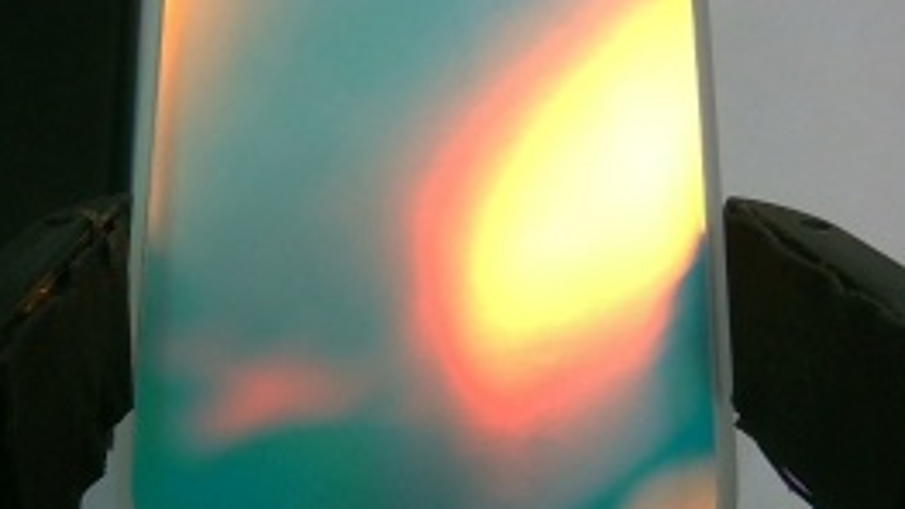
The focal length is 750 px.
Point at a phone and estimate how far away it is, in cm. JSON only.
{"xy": [431, 407], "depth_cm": 8.5}
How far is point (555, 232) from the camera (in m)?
0.088
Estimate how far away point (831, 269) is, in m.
0.075
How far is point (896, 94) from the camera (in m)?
0.179
